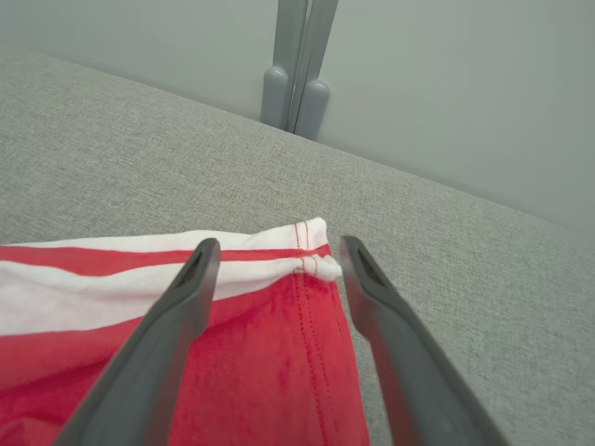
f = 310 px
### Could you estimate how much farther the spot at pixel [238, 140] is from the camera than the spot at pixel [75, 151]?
0.043 metres.

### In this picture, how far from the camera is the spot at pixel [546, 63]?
0.341 metres.

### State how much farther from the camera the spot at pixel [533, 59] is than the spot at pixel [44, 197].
0.178 metres.

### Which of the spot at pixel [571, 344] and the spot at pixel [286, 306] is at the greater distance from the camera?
The spot at pixel [571, 344].

